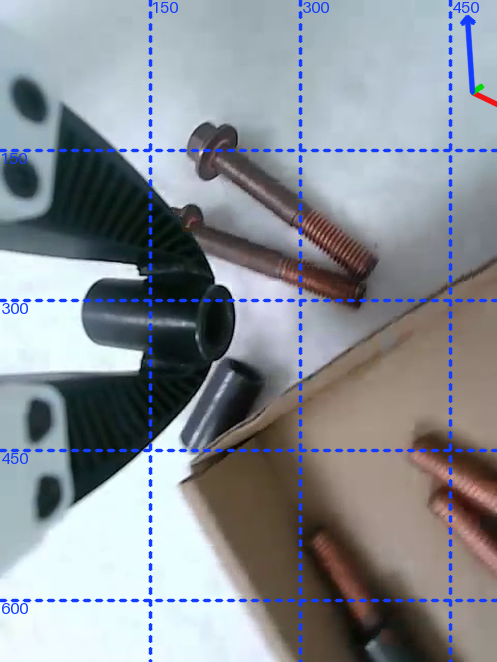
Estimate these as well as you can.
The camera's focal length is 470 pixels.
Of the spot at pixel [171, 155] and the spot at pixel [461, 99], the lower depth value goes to the spot at pixel [461, 99].
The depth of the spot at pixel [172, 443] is 186 millimetres.
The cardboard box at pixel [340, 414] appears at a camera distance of 160 millimetres.
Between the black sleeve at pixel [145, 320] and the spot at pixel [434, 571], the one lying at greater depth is the spot at pixel [434, 571].
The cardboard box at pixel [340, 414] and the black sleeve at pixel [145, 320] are 77 millimetres apart.
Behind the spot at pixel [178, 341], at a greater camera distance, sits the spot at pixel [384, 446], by 40 millimetres.
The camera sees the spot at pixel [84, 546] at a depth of 203 millimetres.
